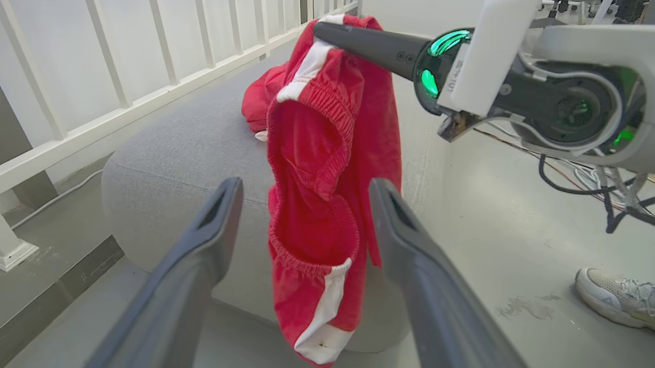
Prompt: How far off is the spot at pixel [236, 327] from whoever took this picture? A rough figure will do. Answer in a sentence.
Response: The camera is 60 centimeters from the spot at pixel [236, 327].

Prompt: how far is the spot at pixel [236, 327] from the spot at pixel [219, 59] in real life
A rough figure will do. Tell me briefly.
Response: Around 100 centimeters, point to point.

Prompt: Straight-line distance, the spot at pixel [580, 338] to the seat at [185, 160]? A rough figure will do. Answer in a sentence.
Response: It comes to 78 centimeters.

Prompt: Is the seat at [185, 160] in front of the spot at pixel [351, 316], as seen from the camera? Reply YES or NO.
Response: NO

Prompt: What's the range from the camera to the spot at pixel [79, 98]? A rough figure will do. Tell me briefly.
Response: Around 85 centimeters.

Prompt: What distance separates the spot at pixel [463, 159] from the spot at pixel [260, 204]? A rough figure will do. Tell me briefly.
Response: Looks like 94 centimeters.

Prompt: Are the camera and the spot at pixel [260, 204] more than 20 centimeters apart? Reply YES or NO.
Response: YES

